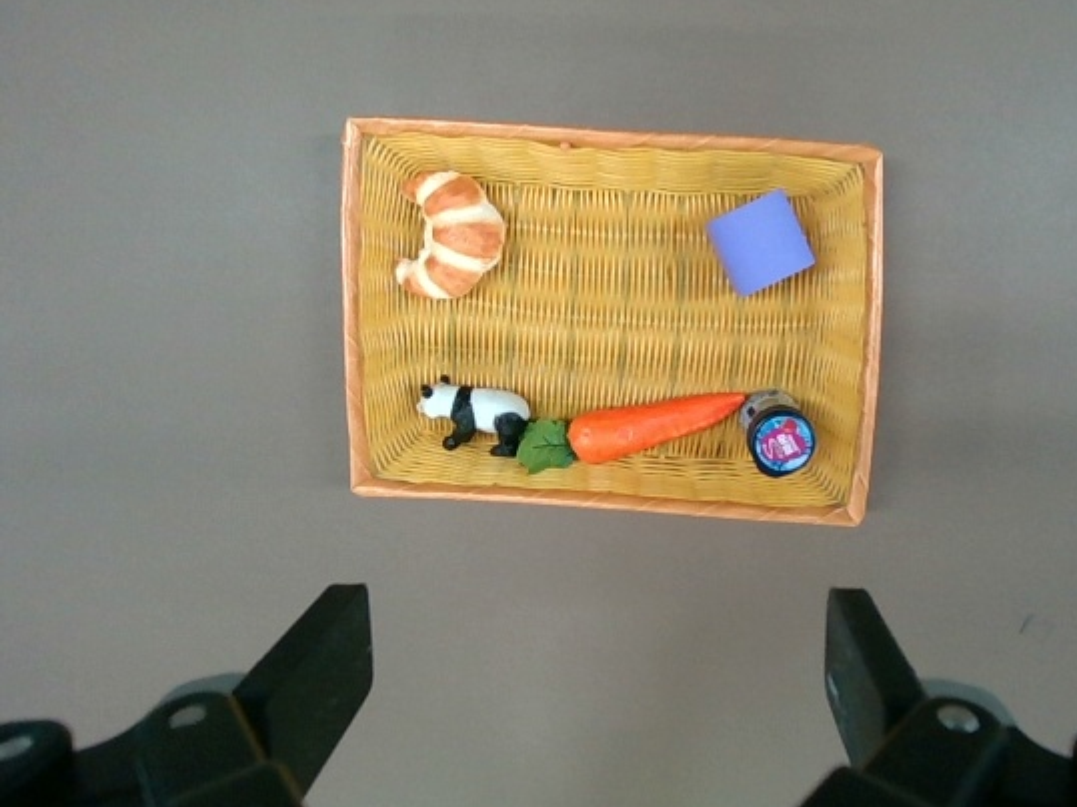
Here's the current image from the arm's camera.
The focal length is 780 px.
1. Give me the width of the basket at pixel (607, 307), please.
28 cm.
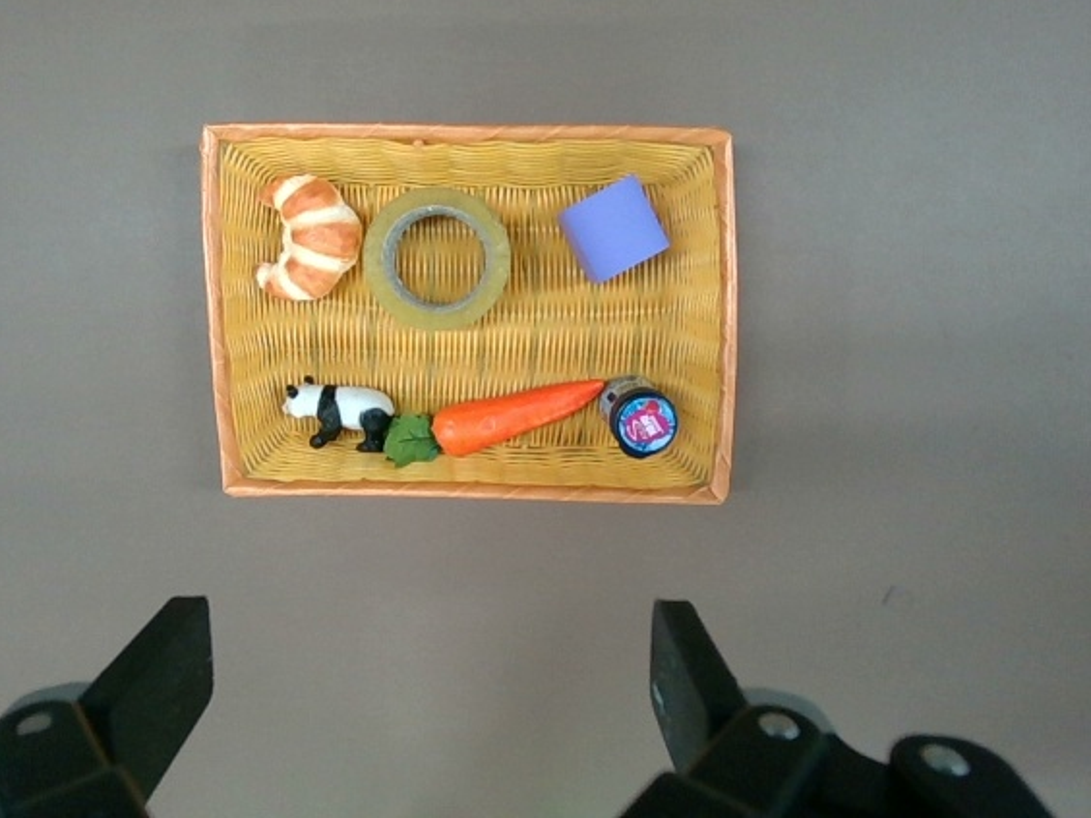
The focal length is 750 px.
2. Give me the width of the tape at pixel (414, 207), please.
11 cm.
